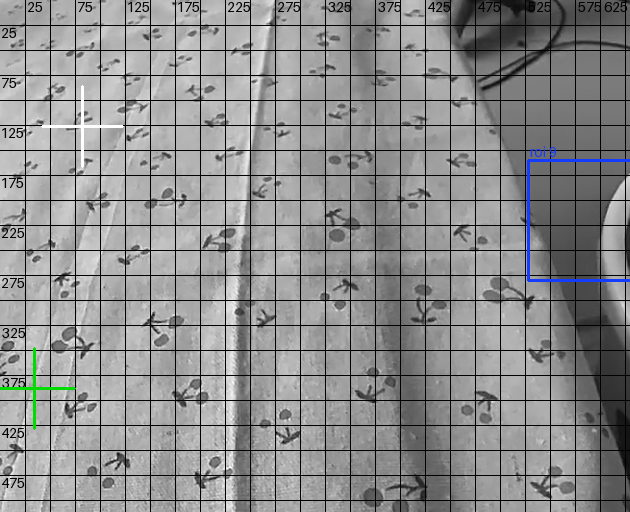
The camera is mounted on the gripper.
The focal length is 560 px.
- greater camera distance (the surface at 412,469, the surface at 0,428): the surface at 0,428
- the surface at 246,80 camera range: 328 mm
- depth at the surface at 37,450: 193 mm
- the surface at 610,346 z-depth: 242 mm
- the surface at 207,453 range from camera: 185 mm
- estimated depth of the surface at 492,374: 195 mm
